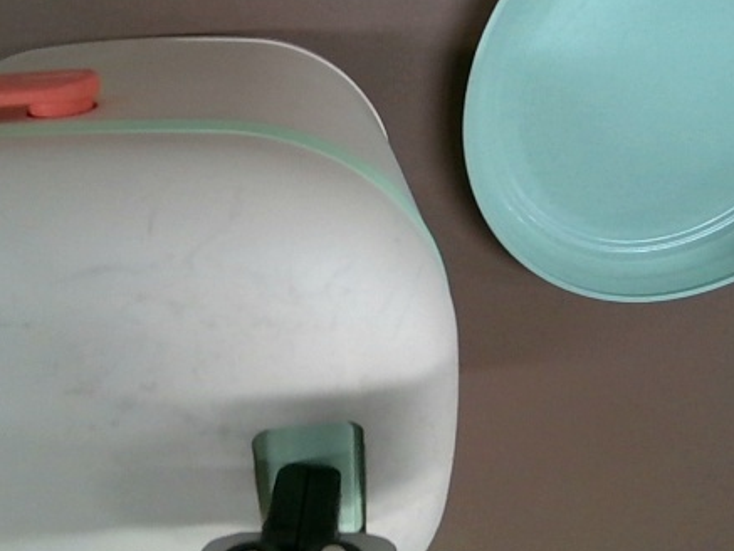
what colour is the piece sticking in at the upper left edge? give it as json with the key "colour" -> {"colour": "orange-red"}
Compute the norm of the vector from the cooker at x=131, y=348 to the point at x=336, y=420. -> It's about 4.7cm.
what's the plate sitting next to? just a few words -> a big white rounded appliance
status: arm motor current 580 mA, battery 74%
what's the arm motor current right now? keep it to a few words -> 580 mA
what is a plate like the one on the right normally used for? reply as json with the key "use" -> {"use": "serving food"}
